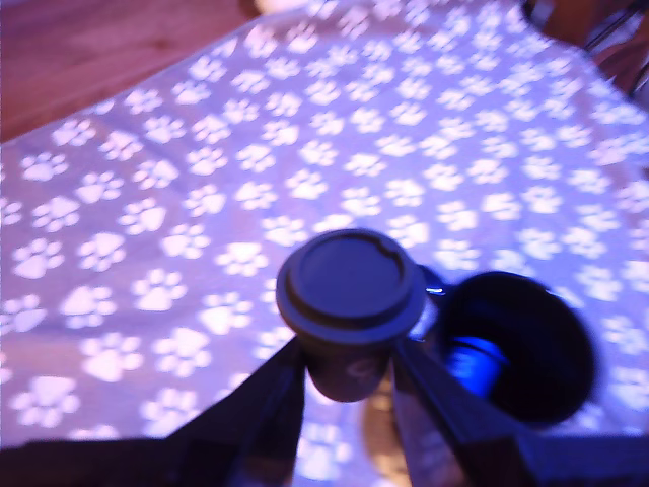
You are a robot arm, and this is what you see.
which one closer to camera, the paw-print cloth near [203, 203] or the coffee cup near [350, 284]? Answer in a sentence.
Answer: Measured from the camera, the closer of the paw-print cloth near [203, 203] and the coffee cup near [350, 284] is the coffee cup.
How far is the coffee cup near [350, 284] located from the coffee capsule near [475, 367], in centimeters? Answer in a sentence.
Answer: The coffee cup near [350, 284] and the coffee capsule near [475, 367] are 19.5 centimeters apart.
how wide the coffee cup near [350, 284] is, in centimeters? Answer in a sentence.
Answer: A grasp on the coffee cup near [350, 284] requires a jaw opening of about 3.2 centimeters.
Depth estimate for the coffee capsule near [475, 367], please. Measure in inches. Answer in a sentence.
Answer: The range from the camera to the coffee capsule near [475, 367] is 10.7 inches.
